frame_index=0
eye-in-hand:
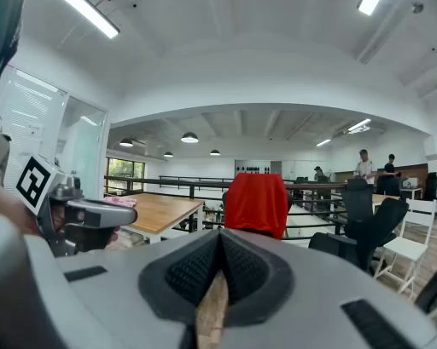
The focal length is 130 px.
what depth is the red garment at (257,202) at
About 0.81 meters from the camera.
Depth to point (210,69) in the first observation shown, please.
1.99 meters, roughly.
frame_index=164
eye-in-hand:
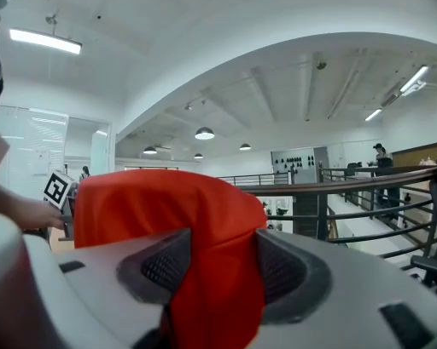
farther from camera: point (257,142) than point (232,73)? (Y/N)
Y
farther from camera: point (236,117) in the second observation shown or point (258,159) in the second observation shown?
Point (258,159) in the second observation shown lies farther out.
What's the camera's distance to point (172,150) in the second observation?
Point (172,150) in the second observation sits about 6.33 meters away.
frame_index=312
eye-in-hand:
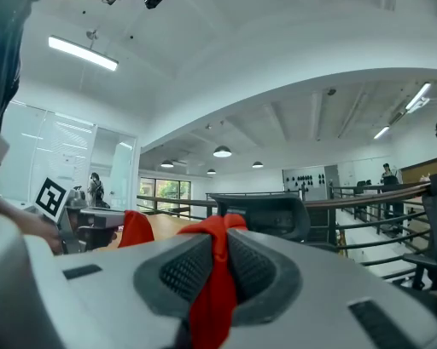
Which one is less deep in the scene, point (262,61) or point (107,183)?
Looks like point (262,61).
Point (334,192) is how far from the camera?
The camera is 4.69 meters from point (334,192).
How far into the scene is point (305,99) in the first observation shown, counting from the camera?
Depth: 1.61 meters.
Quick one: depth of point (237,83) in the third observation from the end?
Looks like 1.87 meters.
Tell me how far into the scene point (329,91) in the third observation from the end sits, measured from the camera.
It's roughly 1.51 meters from the lens.
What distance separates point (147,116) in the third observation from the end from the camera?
It's roughly 2.23 meters from the lens.
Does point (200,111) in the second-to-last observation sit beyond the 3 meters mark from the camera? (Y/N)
Y
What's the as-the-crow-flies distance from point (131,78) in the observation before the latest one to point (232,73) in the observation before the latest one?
It's about 3.08 meters.
